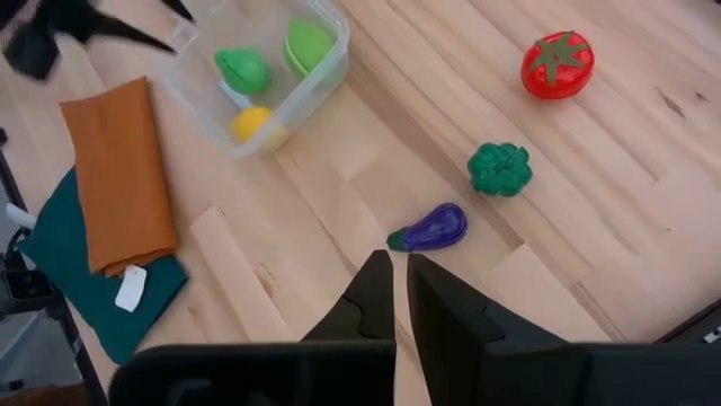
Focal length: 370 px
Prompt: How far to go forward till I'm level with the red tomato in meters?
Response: 0.219 meters

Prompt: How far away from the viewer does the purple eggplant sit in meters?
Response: 0.316 meters

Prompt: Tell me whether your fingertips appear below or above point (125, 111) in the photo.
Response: Below

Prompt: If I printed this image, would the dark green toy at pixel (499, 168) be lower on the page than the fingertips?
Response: No

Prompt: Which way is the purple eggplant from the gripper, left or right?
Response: Right

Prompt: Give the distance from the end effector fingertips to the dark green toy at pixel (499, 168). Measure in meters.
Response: 0.210 meters

